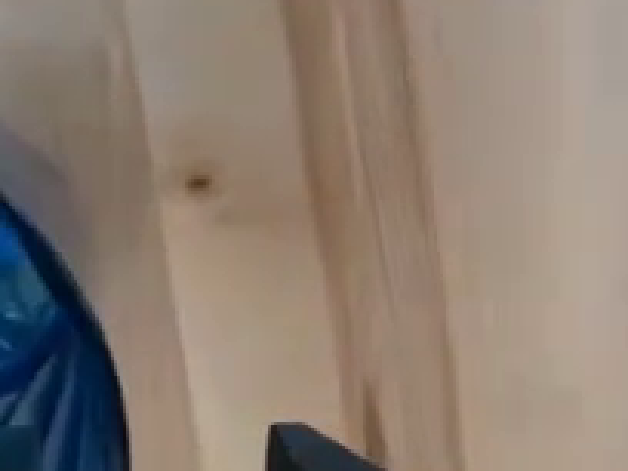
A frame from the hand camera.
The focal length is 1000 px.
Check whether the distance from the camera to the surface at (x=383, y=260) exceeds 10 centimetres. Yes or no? yes
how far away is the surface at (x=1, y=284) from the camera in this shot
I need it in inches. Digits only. 8.1
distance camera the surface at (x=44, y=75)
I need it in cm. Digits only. 20.8
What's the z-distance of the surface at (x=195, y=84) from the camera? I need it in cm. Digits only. 21.3
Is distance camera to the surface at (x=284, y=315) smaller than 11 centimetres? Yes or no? no
